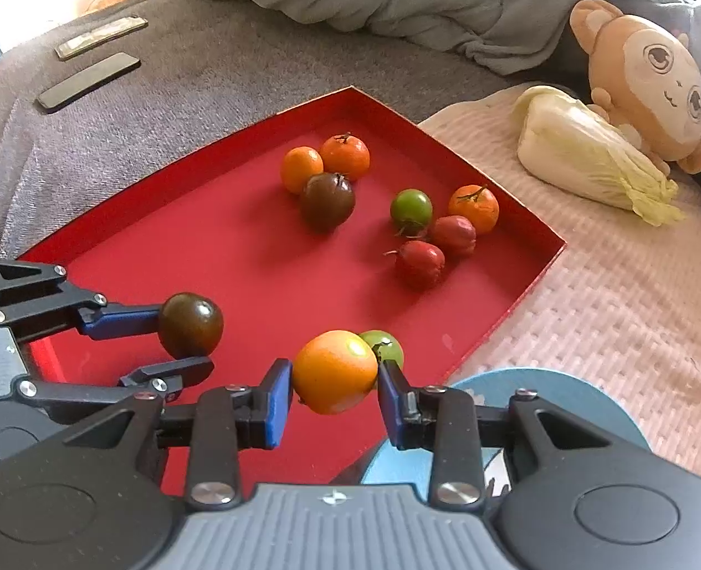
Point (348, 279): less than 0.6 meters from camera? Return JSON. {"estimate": true}
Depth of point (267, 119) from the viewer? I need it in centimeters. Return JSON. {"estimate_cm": 31.7}
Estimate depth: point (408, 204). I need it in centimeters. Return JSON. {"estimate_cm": 28.8}
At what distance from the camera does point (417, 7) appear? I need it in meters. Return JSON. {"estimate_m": 0.449}
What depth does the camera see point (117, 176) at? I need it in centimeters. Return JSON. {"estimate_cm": 32.0}
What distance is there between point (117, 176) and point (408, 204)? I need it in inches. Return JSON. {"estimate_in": 10.0}
